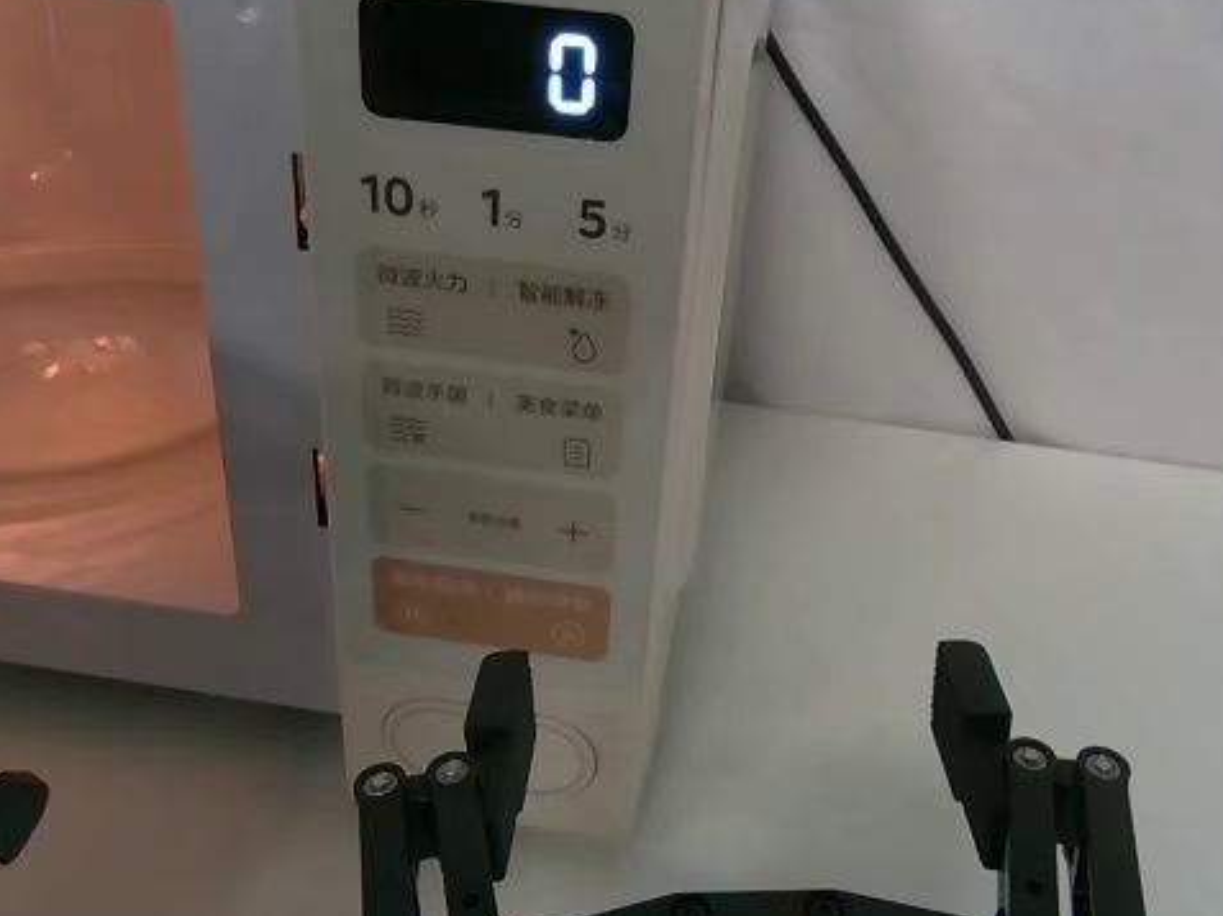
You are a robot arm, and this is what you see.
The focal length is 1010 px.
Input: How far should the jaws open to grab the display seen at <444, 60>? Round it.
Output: About 1 inch
